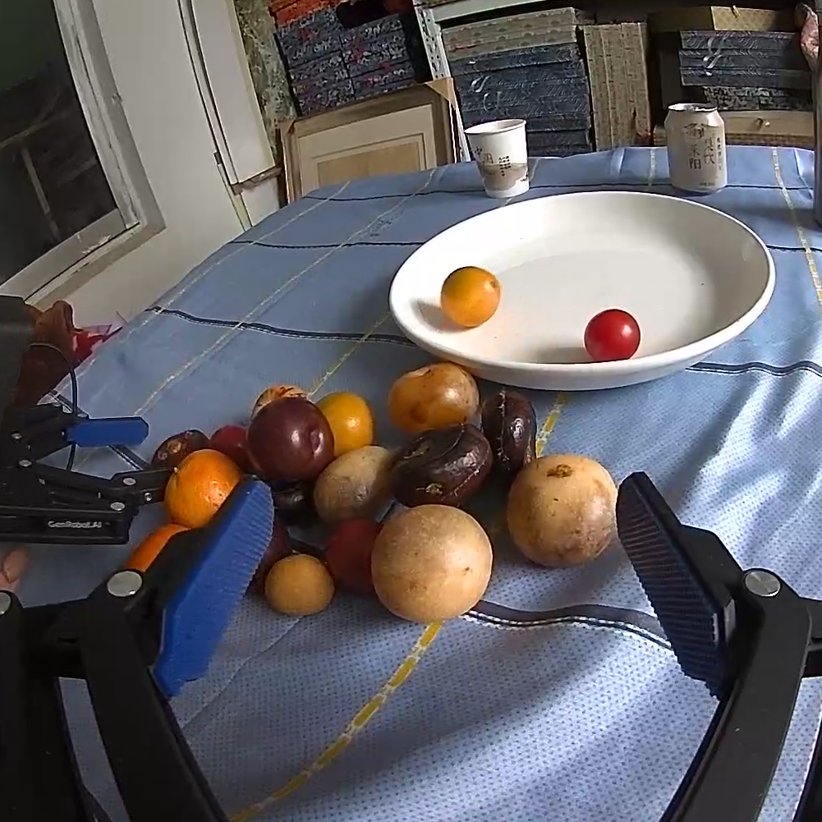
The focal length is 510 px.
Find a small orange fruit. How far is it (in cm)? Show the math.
Pixel: (468, 299)
Edge pixels: (462, 326), (477, 267)
Span in the image = sqrt((477 - 462)^2 + (326 - 267)^2) = 61 px
True span ≈ 3.9 cm
Distance = focal length * true span / span in the image = 510 * 3.9 / 61 = 32.6 cm
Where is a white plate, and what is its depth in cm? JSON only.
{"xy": [687, 269], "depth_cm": 33.4}
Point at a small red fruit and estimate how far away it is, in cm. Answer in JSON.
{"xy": [614, 332], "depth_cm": 25.1}
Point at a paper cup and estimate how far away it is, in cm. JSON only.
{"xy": [495, 143], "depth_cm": 54.1}
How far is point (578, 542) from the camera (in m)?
0.17
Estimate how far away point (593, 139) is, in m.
1.34
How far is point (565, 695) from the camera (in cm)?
12.5
